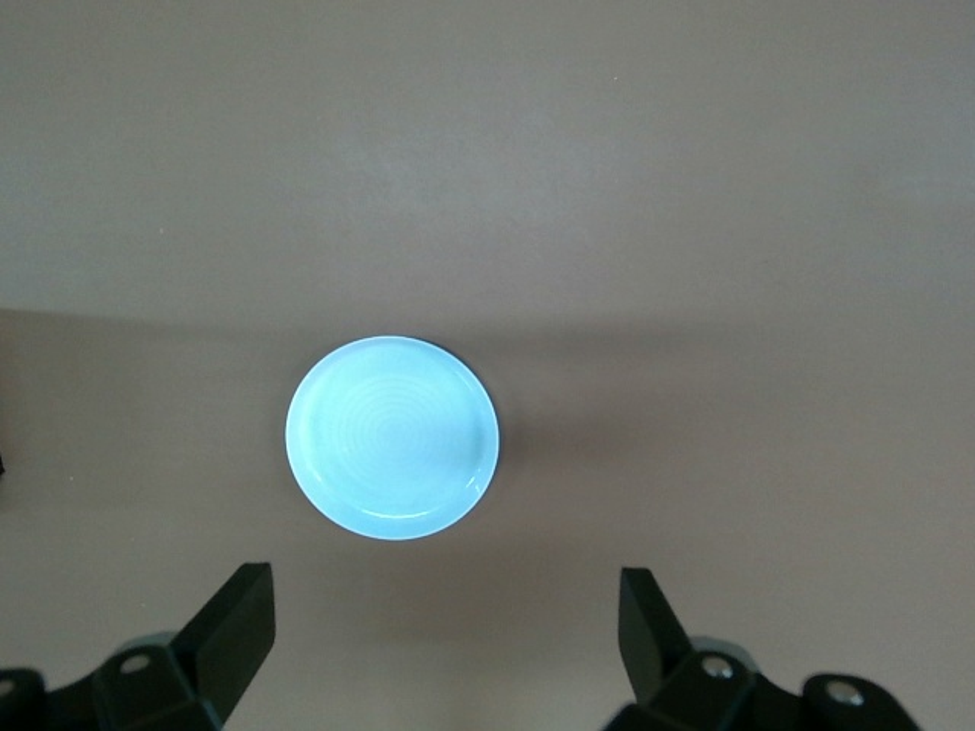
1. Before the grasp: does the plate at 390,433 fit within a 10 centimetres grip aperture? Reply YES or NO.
NO
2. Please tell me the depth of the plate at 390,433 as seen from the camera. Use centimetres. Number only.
52.5
